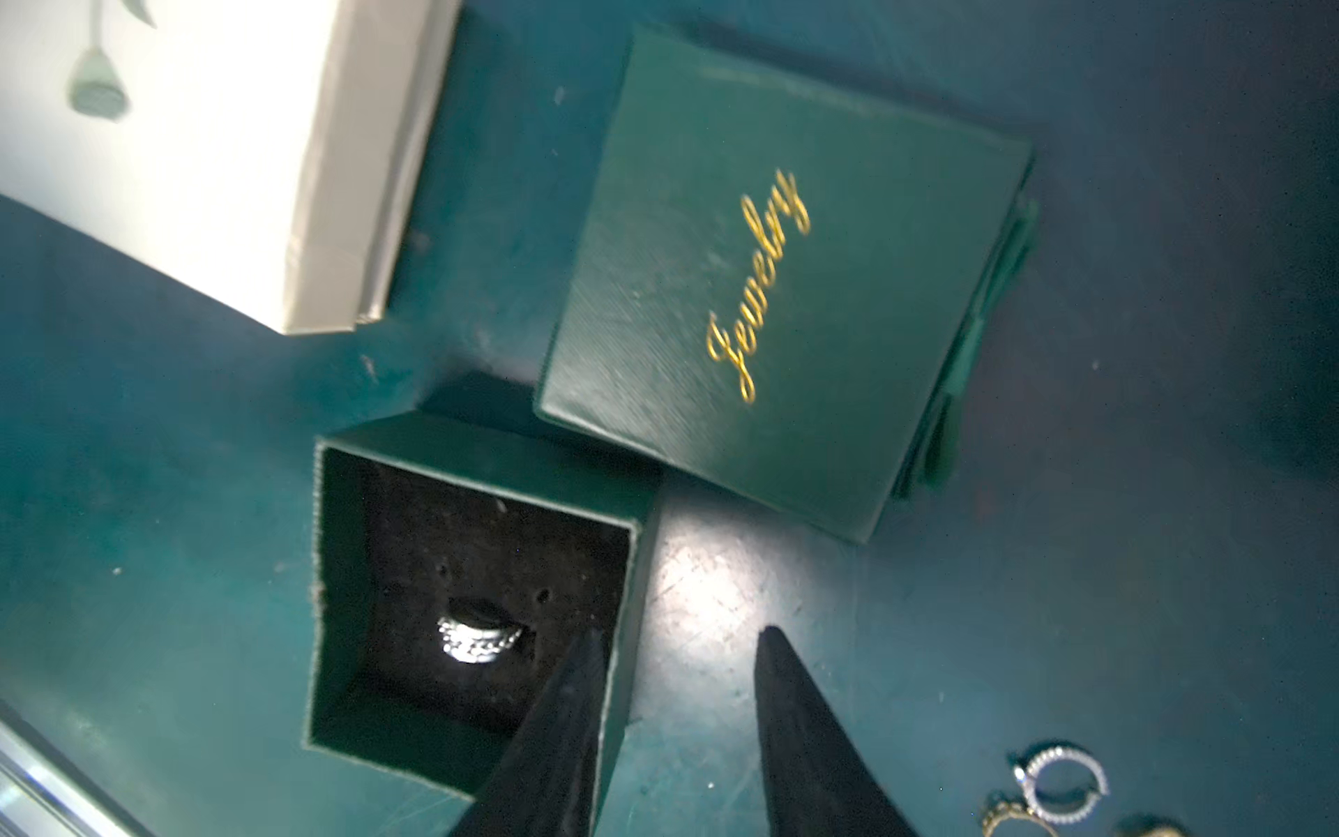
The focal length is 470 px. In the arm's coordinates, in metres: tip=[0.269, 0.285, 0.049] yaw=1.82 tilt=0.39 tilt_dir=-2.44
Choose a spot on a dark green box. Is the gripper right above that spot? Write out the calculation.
Dark green box: pixel (365, 725)
Spot straight below the gripper: (709, 580)
Offset right in the picture ≈ -0.092 m
Offset up in the picture ≈ -0.036 m
Picture right, in the arm's axes = (cos(yaw), sin(yaw)) = (cos(1.82), sin(1.82)) = (-0.247, 0.969)
Picture up, in the arm's axes = (-sin(yaw), cos(yaw)) = (-0.969, -0.247)
Move = offset right · picture right + offset up · picture up = -0.092 · (-0.247, 0.969) + (-0.036) · (-0.969, -0.247) = (0.058, -0.080) m
Target = tip + move = (0.269, 0.285) + (0.058, -0.080) = (0.327, 0.205) m
Length of the move = √(0.058² + (-0.080)²) = 0.099 m
Lined up (within 0.02 m)? 0.099 ≥ 0.02, so no
